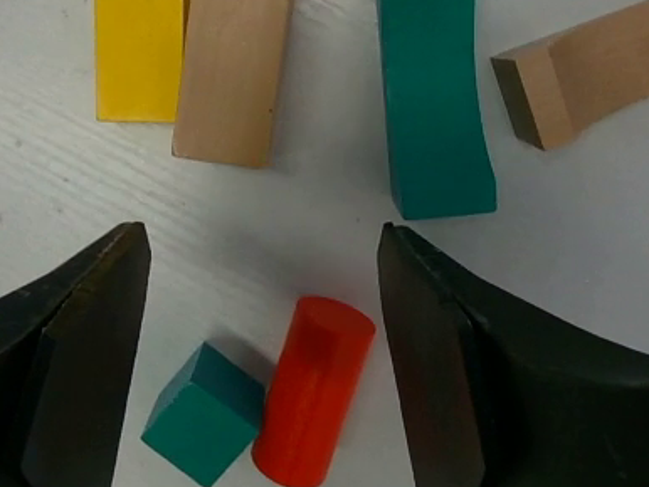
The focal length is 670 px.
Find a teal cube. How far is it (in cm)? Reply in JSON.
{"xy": [204, 422], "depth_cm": 18.4}
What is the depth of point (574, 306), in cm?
19.5
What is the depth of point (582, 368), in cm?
6.6
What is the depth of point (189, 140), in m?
0.173
